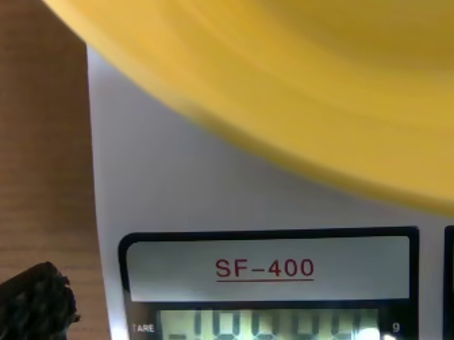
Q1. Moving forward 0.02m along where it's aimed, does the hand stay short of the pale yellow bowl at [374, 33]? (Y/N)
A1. N.

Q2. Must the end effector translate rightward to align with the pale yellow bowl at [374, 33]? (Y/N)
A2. Y.

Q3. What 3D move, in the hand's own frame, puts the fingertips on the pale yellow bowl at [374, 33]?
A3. Right by 0.020m / up by 0.055m / forward by 0.008m.

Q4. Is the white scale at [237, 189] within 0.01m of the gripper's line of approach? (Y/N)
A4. N.

